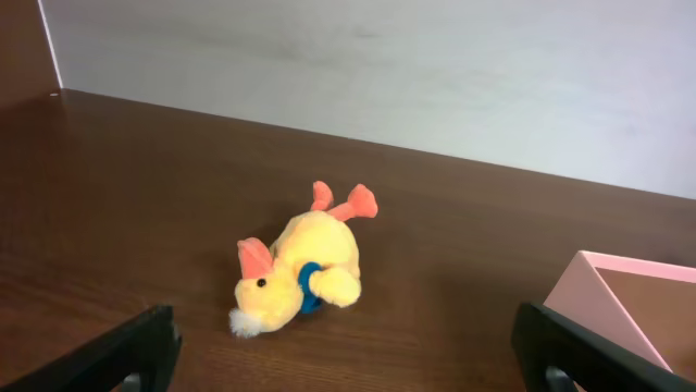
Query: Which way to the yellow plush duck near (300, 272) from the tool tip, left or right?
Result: left
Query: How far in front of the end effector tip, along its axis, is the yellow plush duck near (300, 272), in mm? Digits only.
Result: 145
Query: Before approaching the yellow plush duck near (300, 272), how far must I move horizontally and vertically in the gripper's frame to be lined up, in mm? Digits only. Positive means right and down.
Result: -37, 98
